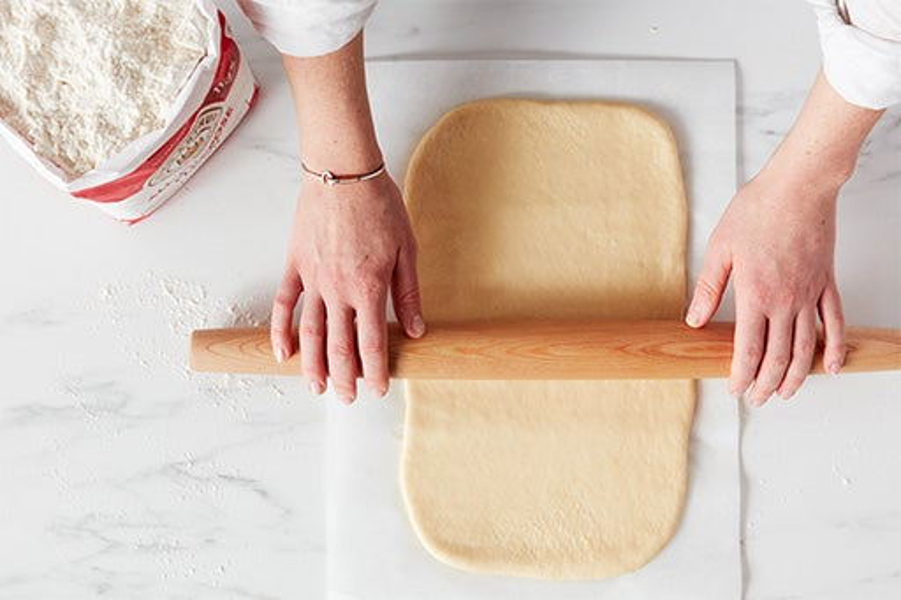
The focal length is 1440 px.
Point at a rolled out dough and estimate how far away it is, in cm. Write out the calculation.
Pixel: (546, 261)
Edge pixels: (546, 574), (549, 102)
Span in pixels = sqrt((549 - 546)^2 + (574 - 102)^2) = 472 px
True span: about 37.0 cm
Distance = focal length * true span / span in pixels = 1440 * 37.0 / 472 = 112.9 cm
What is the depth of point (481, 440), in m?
1.127
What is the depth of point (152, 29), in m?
1.025
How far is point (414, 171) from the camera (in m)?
1.132
